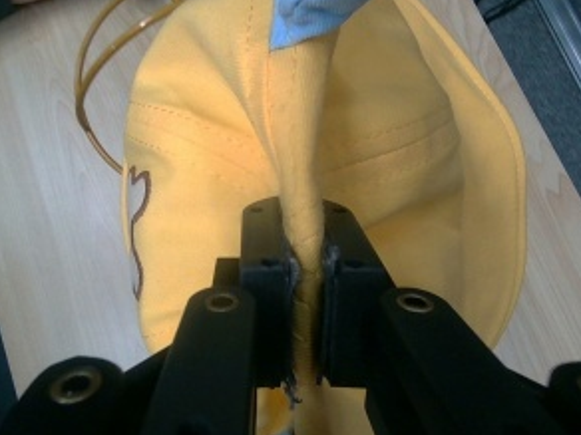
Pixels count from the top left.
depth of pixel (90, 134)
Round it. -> 45 centimetres
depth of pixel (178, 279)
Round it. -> 14 centimetres
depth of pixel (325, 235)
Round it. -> 9 centimetres
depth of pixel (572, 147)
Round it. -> 117 centimetres
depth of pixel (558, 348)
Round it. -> 45 centimetres
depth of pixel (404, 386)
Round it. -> 6 centimetres
